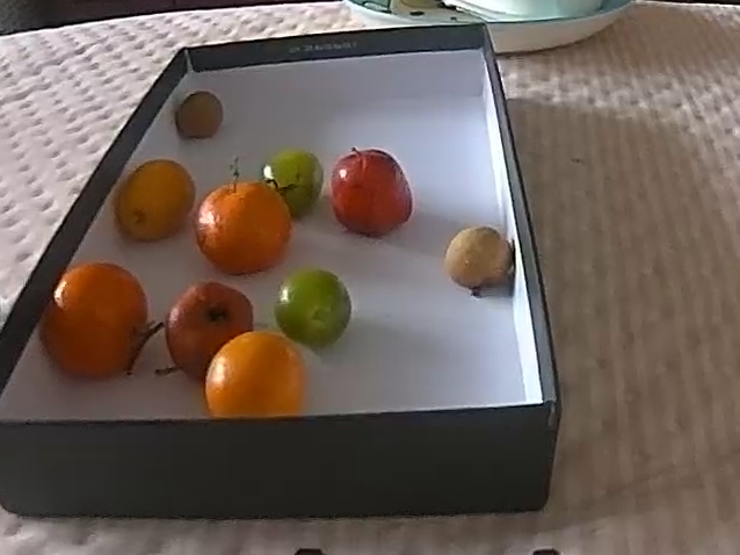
1. Which is it in the photo: is the red fruit seen at column 370, row 199 up or down from the green fruit seen at column 312, row 309?
up
2. Is the width of the red fruit seen at column 370, row 199 under 2cm?
Nope
